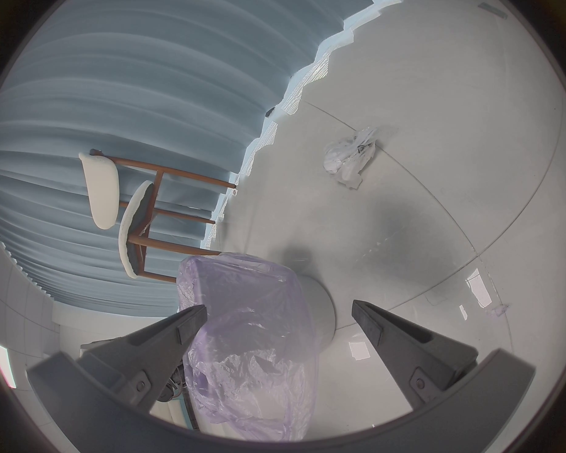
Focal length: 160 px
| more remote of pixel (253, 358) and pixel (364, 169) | Pixel (364, 169). |
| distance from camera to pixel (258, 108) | 60 centimetres. |
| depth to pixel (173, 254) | 112 centimetres. |
